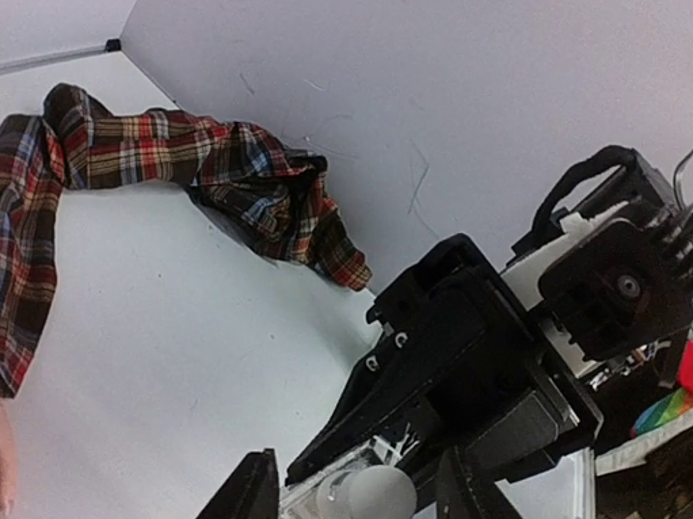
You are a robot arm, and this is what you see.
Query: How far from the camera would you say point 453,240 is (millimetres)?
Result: Point 453,240 sits about 179 mm away.
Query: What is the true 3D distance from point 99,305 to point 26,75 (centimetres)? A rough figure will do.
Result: ~42 cm
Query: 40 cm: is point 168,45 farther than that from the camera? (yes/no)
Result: yes
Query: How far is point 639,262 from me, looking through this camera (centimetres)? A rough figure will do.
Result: It's roughly 10 cm from the lens.
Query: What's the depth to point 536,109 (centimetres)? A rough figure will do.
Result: 59 cm.
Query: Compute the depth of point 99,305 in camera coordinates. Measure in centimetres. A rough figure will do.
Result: The depth is 46 cm.
